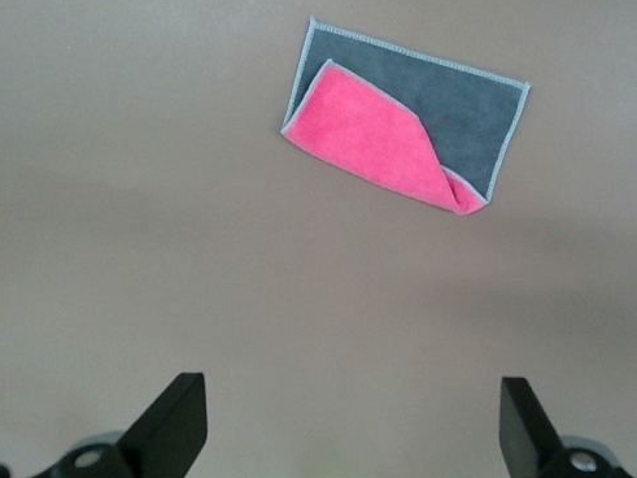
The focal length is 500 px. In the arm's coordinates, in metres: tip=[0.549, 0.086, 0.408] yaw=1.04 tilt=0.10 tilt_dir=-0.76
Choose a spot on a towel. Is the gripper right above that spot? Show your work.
Towel: at (420, 124)
Going straight down, the gripper lands at: (385, 180)
Offset right in the image ~ 0.039 m
Offset up in the image ~ 0.062 m
Image right, in the arm's axes = (cos(yaw), sin(yaw)) = (cos(1.04), sin(1.04)) = (0.506, 0.862)
Image up, in the arm's axes = (-sin(yaw), cos(yaw)) = (-0.862, 0.506)
Move = offset right * image right + offset up * image up = 0.039 * (0.506, 0.862) + 0.062 * (-0.862, 0.506) = (-0.034, 0.065) m
Target = tip + move = (0.549, 0.086) + (-0.034, 0.065) = (0.515, 0.151) m
Distance to move = sqrt((-0.034)**2 + 0.065**2) = 0.073 m
Lined up (within 0.02 m)? 0.073 >= 0.02, so no
